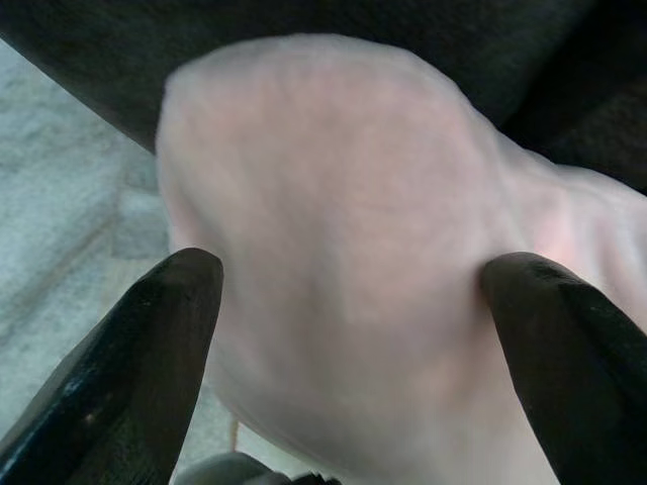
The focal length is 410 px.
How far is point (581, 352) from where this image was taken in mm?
65

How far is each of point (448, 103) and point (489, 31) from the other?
45mm

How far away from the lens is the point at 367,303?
9.5cm

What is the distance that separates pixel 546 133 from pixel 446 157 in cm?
8.9

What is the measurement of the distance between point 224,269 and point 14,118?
19.23 inches

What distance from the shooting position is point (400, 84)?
8.7cm

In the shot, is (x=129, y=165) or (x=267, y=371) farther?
(x=129, y=165)

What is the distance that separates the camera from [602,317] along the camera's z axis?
67 mm

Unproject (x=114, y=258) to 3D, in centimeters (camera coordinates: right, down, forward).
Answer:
(-22.0, 1.9, 41.8)

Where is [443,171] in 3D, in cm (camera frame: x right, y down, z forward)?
(2.5, -1.5, 9.0)

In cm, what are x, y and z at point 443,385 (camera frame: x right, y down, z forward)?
(2.9, 3.7, 10.3)

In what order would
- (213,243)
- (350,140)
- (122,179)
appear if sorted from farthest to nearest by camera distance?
1. (122,179)
2. (213,243)
3. (350,140)

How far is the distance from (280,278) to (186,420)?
1.47 inches

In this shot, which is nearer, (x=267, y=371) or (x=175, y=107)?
(x=175, y=107)

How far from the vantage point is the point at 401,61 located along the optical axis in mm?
90

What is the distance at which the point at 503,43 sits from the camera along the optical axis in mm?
124

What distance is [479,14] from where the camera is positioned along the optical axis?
0.360ft

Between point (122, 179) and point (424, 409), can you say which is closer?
point (424, 409)

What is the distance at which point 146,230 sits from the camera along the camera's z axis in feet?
1.395

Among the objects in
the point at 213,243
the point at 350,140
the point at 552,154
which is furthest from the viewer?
the point at 552,154

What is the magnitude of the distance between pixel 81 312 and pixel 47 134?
20.2cm

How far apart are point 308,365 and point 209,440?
0.345 metres

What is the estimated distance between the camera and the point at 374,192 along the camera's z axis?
3.50 inches
